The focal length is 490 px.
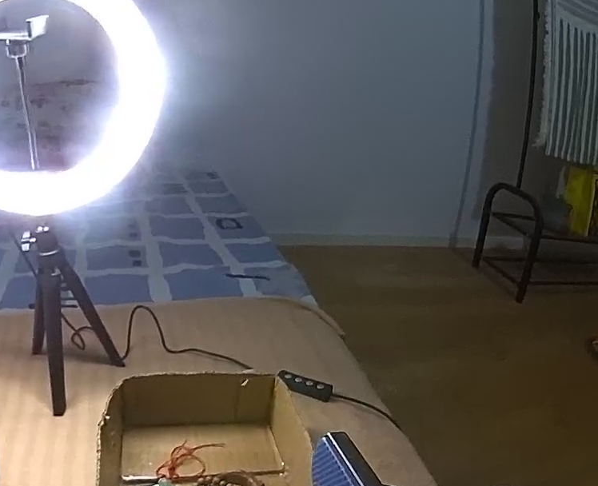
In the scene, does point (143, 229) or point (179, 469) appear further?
point (143, 229)

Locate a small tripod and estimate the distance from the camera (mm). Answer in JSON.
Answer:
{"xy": [55, 326], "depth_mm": 473}

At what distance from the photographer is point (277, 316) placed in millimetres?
741

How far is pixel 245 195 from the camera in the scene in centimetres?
186.3

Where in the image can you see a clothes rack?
(588,112)

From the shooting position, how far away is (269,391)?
48.5cm

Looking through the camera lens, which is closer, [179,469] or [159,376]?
[179,469]

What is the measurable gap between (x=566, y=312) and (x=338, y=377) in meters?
1.525

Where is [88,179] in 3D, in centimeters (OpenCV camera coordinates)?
(-19.9, -6.5, 44.2)

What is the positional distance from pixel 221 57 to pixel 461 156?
1.124 m

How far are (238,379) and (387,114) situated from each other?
1.665 m

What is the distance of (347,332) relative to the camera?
139.8 centimetres

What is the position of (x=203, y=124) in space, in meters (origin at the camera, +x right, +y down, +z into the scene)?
(-0.326, -0.430, 1.716)

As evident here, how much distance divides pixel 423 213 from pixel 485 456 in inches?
52.54

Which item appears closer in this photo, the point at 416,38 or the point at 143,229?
the point at 143,229

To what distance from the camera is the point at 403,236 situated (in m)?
2.160

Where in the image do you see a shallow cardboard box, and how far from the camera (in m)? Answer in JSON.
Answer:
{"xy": [291, 424], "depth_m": 0.438}

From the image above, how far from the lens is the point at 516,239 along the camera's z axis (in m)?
2.348

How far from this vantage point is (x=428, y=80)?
194.6cm

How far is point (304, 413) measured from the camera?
528mm
